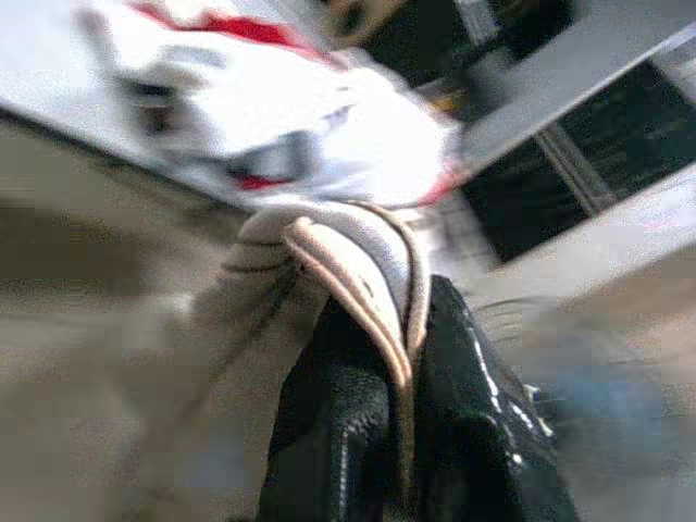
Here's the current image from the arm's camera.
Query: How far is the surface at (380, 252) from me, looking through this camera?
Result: Maybe 7.3 centimetres.
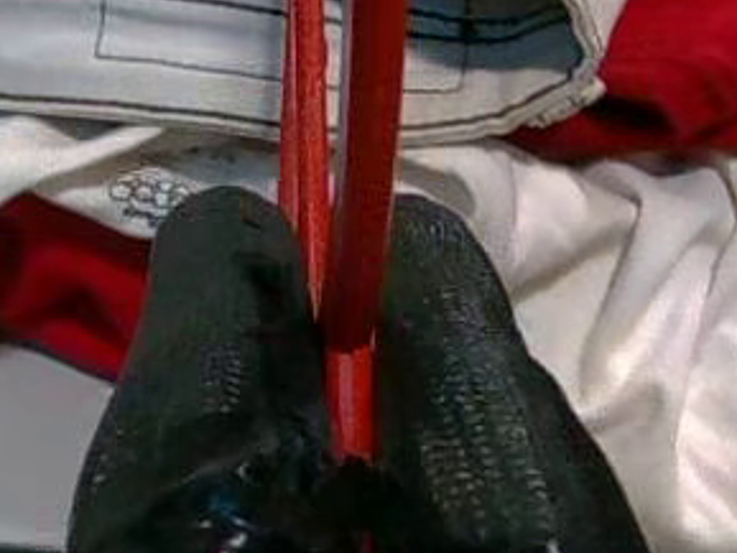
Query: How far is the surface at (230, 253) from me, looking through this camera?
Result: Maybe 7.5 centimetres.
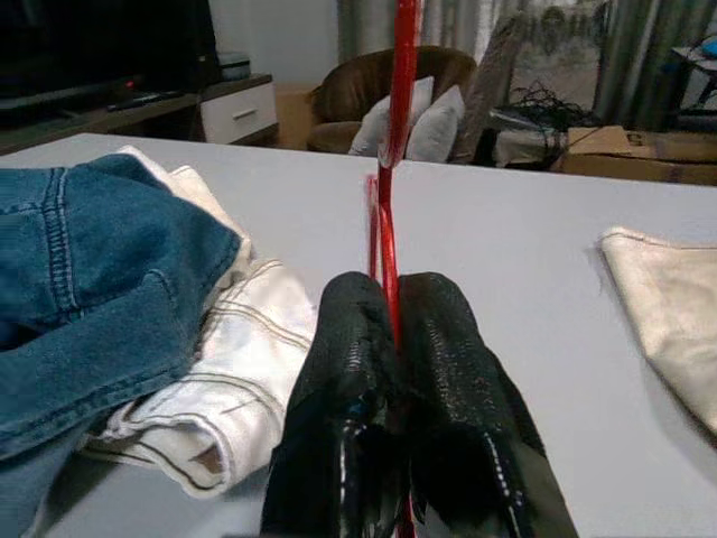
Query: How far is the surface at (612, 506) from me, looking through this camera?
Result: Maybe 21.3 centimetres.
